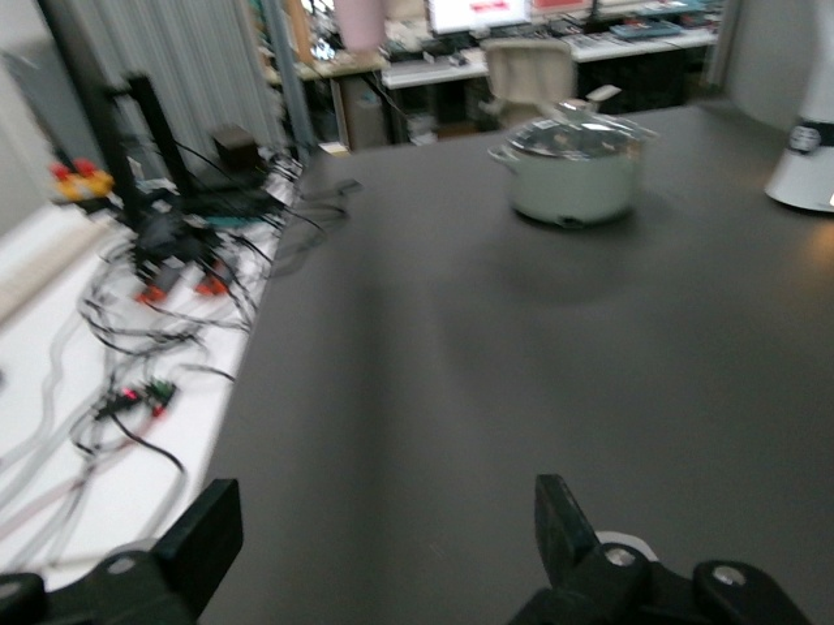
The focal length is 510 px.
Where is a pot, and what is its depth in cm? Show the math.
Position in the image: (575, 162)
Edges: (506, 143), (638, 185)
Size in the image = sqrt((638 - 506)**2 + (185 - 143)**2) = 139 px
True size ~ 24.7 cm
Distance = focal length * true size / size in the image = 510 * 24.7 / 139 = 90.6 cm
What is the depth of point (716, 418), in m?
0.534
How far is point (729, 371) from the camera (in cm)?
58.8
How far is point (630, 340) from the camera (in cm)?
65.4
